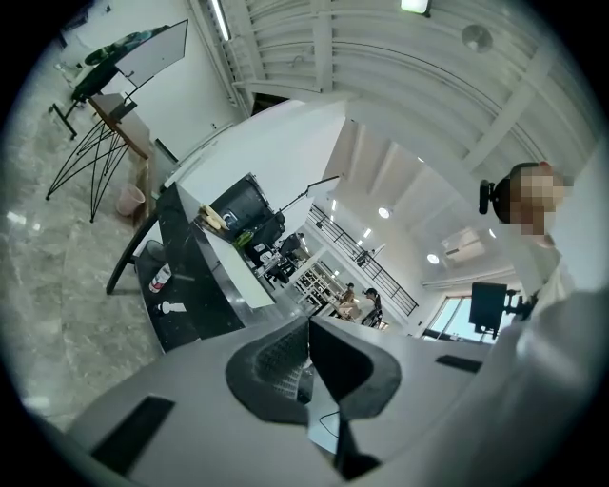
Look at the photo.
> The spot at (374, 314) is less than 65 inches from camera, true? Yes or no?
no
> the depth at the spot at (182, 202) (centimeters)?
49.9 centimeters
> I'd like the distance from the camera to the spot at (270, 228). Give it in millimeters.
2290 millimeters
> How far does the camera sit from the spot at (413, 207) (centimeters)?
569.1 centimeters
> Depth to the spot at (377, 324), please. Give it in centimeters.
225.8 centimeters
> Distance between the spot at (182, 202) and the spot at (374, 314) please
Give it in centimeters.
287.2 centimeters
